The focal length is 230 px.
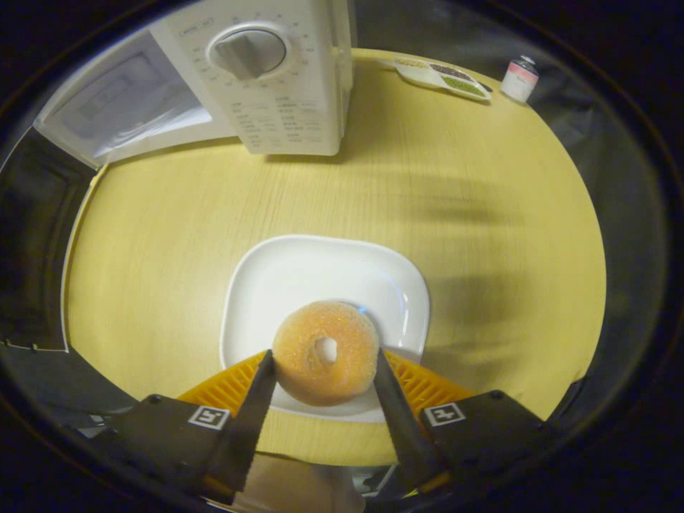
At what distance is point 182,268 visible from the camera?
16.8 centimetres

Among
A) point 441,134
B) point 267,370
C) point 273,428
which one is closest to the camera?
point 267,370

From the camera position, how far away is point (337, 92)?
0.371ft

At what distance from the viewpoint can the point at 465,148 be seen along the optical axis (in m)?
0.194

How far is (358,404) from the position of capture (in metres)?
0.137

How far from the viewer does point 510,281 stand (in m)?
0.163

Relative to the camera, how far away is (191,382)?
0.468ft

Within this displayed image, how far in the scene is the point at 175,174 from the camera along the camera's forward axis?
19.3 centimetres

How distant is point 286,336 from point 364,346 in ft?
0.154

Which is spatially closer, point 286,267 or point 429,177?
point 286,267

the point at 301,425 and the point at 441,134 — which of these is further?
the point at 441,134

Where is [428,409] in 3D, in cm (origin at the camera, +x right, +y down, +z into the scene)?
(3.7, 6.8, 6.6)

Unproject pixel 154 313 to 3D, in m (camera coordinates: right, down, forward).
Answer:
(-0.180, 0.063, 0.157)

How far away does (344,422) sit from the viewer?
0.135 meters

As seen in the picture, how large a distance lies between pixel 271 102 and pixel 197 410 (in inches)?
7.57

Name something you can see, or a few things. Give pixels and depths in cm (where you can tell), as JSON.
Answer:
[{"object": "white microwave oven", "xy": [286, 107], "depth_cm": 11.6}, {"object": "round yellow wooden counter", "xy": [164, 235], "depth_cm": 17.5}, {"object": "round sugar-dusted orange doughnut", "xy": [326, 351]}, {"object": "square white plate", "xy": [321, 274], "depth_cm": 16.1}, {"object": "pink label", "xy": [519, 71]}]

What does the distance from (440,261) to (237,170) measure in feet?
0.677

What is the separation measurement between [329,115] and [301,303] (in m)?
0.152
